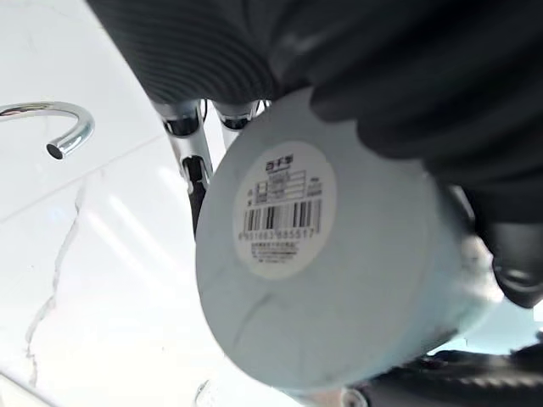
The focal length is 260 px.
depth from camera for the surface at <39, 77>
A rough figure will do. 46 cm
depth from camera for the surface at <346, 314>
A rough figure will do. 7 cm
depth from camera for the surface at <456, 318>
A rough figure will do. 7 cm
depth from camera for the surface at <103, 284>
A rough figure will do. 52 cm
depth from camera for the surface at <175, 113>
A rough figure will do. 11 cm
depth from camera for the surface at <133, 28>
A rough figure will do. 7 cm
